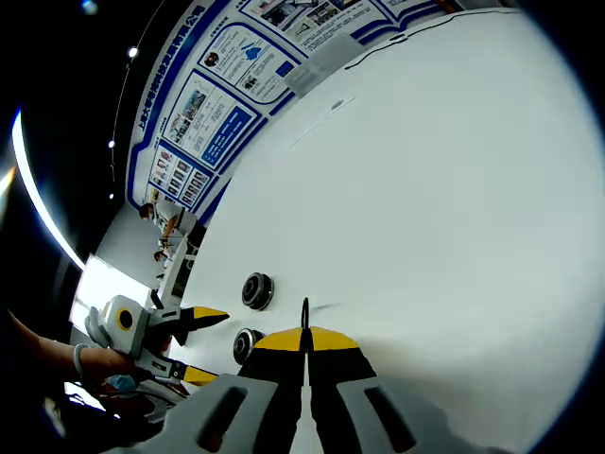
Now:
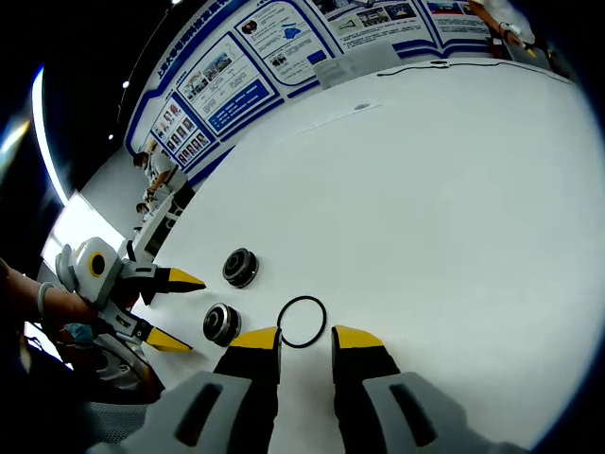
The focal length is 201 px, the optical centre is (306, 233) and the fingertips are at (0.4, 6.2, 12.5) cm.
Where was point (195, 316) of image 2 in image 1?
[224, 346]
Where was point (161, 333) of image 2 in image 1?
[195, 370]
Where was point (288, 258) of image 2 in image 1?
[298, 272]
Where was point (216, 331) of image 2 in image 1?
[244, 355]
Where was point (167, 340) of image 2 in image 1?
[203, 375]
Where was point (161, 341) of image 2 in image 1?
[197, 378]
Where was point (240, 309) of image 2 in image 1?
[263, 330]
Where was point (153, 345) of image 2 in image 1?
[191, 382]
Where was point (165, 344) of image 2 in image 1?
[202, 379]
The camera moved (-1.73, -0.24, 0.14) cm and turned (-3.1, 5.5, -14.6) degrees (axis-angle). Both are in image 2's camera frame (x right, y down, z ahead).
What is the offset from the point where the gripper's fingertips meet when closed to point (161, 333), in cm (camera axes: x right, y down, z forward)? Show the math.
Match in image 1: (195, 370)
Lens distortion: too large to triangulate
Depth by eye: about 14.8 cm
Right of the camera: about -15.1 cm
Down from the camera: about 10.4 cm
From the fingertips = (right, down, depth) - fingertips = (-15.1, 10.4, 14.8) - (0.4, 6.2, 12.5) = (-15.5, 4.2, 2.3) cm
Between the fingers? no
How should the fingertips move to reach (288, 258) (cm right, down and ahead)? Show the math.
Match in image 1: (298, 272)
Lens distortion: small
Corrected for the turn = (298, 272) rotated by (3.1, -5.5, 14.6) degrees = (271, 256)
Disparity in x = 271 - 288 = -17 px
Pixels from centre = 271 - 306 = -35 px
Depth = (focal length * move right - pixels from centre * move ahead) / disparity = (201 * (-1.73) - (-35) * 0.14) / (-17) = (-347.73 - (-4.9)) / (-17) = -342.83 / (-17) = 20.2 cm
Right of the camera = (x - centre x) * depth / focal length = (288 - 306) * 20.2 / 201 = -1.8 cm
Down from the camera = (y - centre y) * depth / focal length = (258 - 233) * 20.2 / 201 = 2.5 cm
From the fingertips = (right, down, depth) - fingertips = (-1.8, 2.5, 20.2) - (0.4, 6.2, 12.5) = (-2.2, -3.7, 7.7) cm
Between the fingers? no
